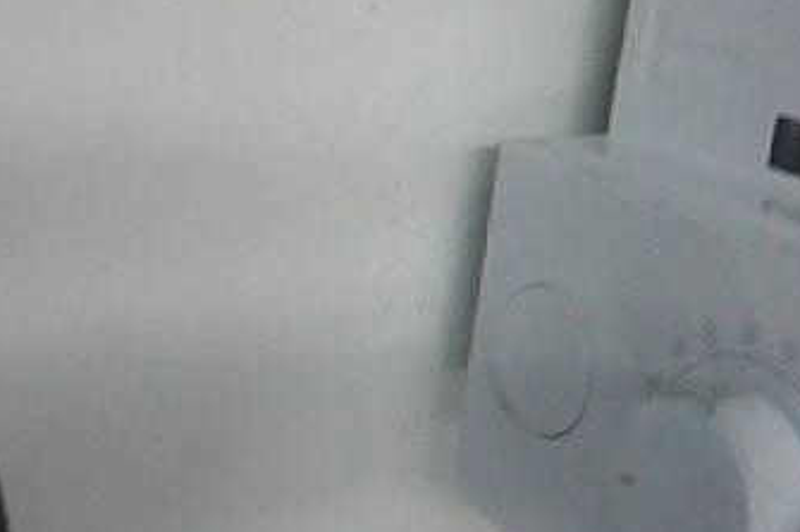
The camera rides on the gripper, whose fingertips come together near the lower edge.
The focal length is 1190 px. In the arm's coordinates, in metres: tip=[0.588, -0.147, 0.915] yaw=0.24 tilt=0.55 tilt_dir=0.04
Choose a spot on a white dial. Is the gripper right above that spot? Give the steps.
White dial: at (748, 495)
Where the gripper would land: (37, 67)
Gap right in the image ≈ 0.081 m
Gap up in the image ≈ -0.055 m
Image right, in the arm's axes = (cos(yaw), sin(yaw)) = (cos(0.24), sin(0.24)) = (0.971, 0.238)
Image up, in the arm's axes = (-sin(yaw), cos(yaw)) = (-0.238, 0.971)
Move = gap right × image right + gap up × image up = 0.081 × (0.971, 0.238) + (-0.055) × (-0.238, 0.971) = (0.092, -0.034) m
Goal = tip + move = (0.588, -0.147) + (0.092, -0.034) = (0.680, -0.181) m
Length of the move = √(0.092² + (-0.034)²) = 0.098 m
Lined up (within 0.02 m)? 0.098 ≥ 0.02, so no
